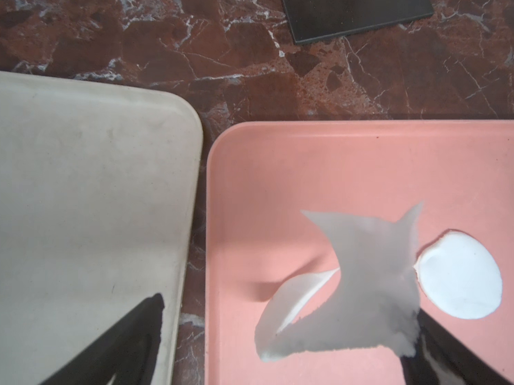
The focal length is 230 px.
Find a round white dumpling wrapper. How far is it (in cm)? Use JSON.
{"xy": [460, 281], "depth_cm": 18.5}
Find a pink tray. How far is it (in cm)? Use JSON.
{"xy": [485, 172], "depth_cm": 20.5}
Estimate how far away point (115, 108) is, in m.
0.188
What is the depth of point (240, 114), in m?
0.200
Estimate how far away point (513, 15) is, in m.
0.236
